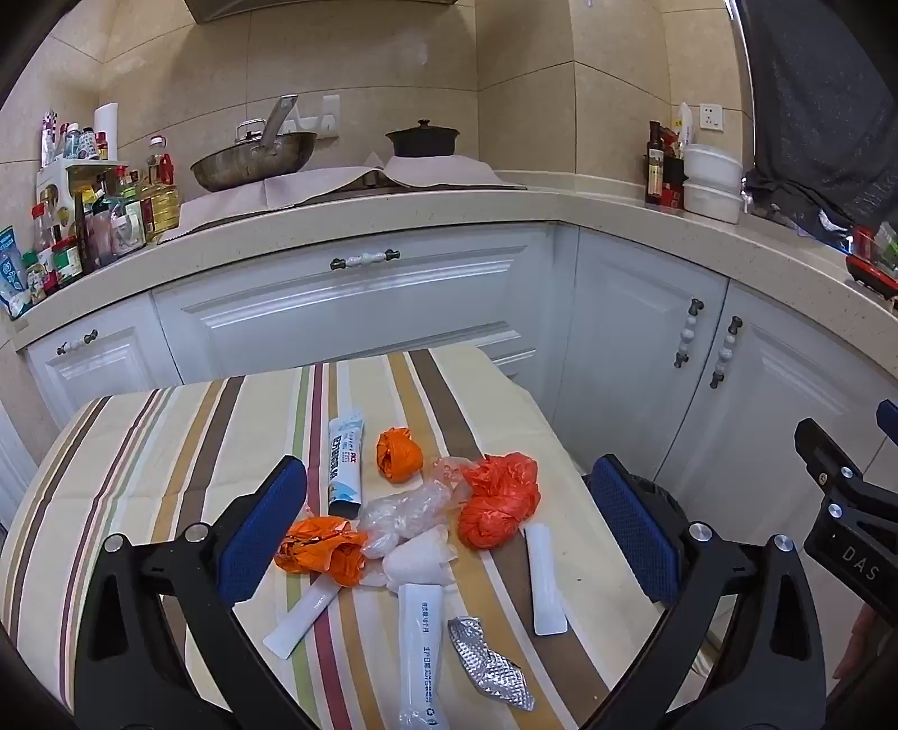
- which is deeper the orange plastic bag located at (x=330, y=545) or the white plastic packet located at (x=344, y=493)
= white plastic packet
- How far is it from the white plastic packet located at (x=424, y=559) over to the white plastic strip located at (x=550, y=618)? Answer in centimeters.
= 9.6
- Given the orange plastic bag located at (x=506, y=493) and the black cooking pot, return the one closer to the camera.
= orange plastic bag
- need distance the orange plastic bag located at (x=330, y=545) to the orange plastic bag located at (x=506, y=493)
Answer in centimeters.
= 13.2
